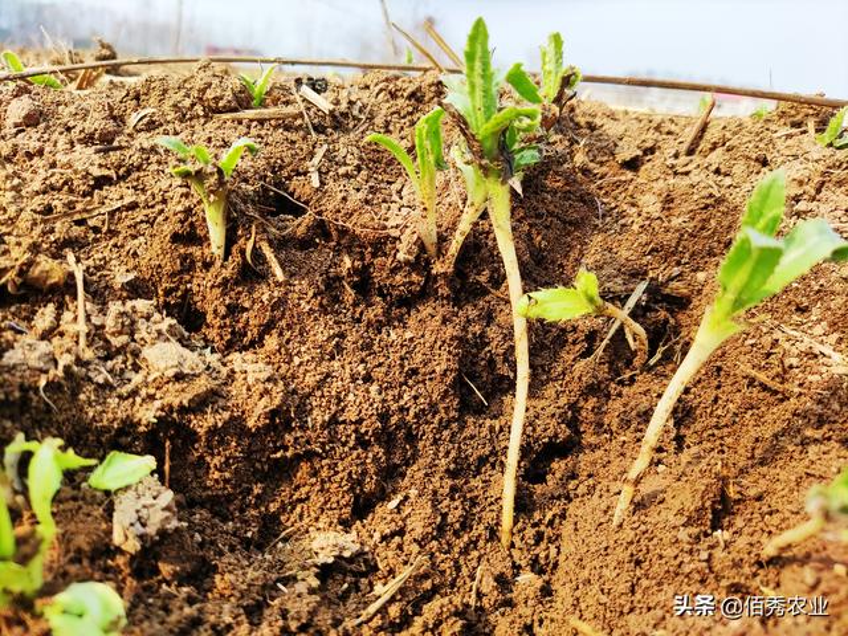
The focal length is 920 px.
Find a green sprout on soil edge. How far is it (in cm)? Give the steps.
Pixel: (494, 186)
Edge pixels: (478, 19), (506, 547)
Apparent span = √((506 - 478)² + (547 - 19)²) = 529 px
Physical span ≈ 16.3 cm
Distance from the camera = focal length · physical span / apparent span = 920 · 16.3 / 529 = 28.3 cm
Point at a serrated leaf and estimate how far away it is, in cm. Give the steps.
Pixel: (480, 77)
Edge pixels: (478, 17), (481, 139)
Apparent span = √((481 - 478)² + (139 - 17)²) = 122 px
Physical span ≈ 3.7 cm
Distance from the camera = focal length · physical span / apparent span = 920 · 3.7 / 122 = 27.9 cm
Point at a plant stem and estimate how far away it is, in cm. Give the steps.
Pixel: (521, 345)
Edge pixels: (497, 178), (508, 549)
Apparent span = √((508 - 497)² + (549 - 178)²) = 371 px
Physical span ≈ 11.9 cm
Distance from the camera = focal length · physical span / apparent span = 920 · 11.9 / 371 = 29.5 cm
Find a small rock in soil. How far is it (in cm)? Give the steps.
Pixel: (142, 514)
Edge pixels: (118, 546), (163, 486)
Apparent span = √((163 - 118)² + (546 - 486)²) = 75 px
Physical span ≈ 2.1 cm
Distance from the camera = focal length · physical span / apparent span = 920 · 2.1 / 75 = 25.8 cm
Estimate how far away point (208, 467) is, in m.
0.287
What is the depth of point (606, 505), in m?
0.296
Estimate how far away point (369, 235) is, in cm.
33.0
